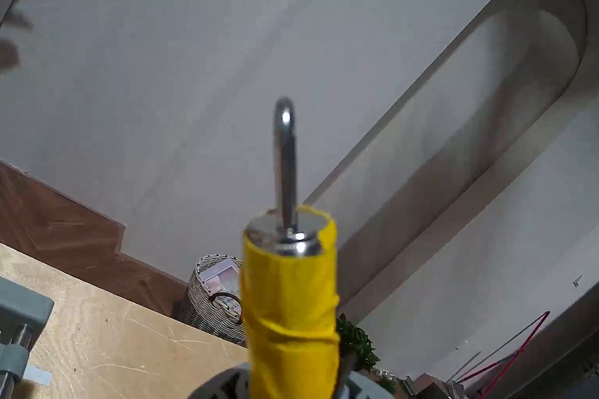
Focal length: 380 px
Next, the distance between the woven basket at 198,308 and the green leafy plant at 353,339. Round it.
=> 37 inches
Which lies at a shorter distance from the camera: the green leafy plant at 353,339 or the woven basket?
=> the woven basket
